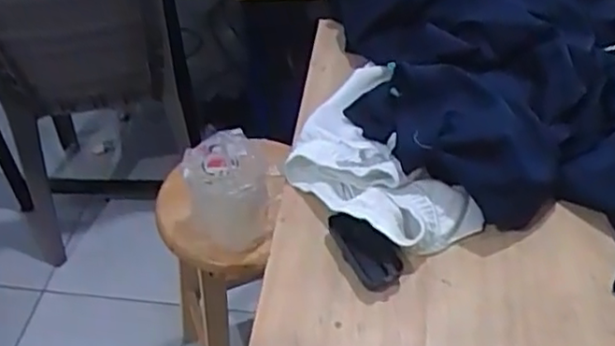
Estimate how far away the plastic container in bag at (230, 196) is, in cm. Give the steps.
Edges: (234, 129), (234, 251)
Actual size ~ 19.2 cm
Size in pixels = 251 - 129 = 122 px
Focal length ~ 650 px
Distance from the camera = focal length * actual size / size in pixels = 650 * 19.2 / 122 = 102.3 cm
